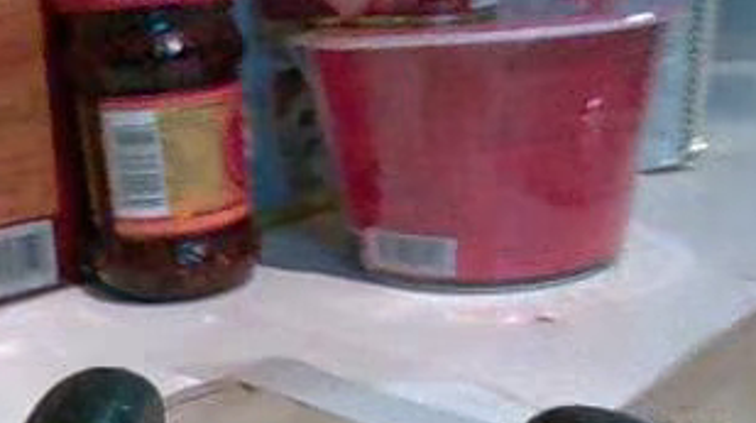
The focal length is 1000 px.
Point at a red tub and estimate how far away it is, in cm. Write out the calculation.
Pixel: (483, 140)
Edge pixels: (337, 161), (635, 147)
Apparent size = sqrt((635 - 337)**2 + (161 - 147)**2) = 298 px
Physical size ~ 10.0 cm
Distance = focal length * physical size / apparent size = 1000 * 10.0 / 298 = 33.6 cm
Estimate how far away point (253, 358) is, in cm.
29.6
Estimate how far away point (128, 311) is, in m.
0.346
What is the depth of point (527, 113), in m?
0.308
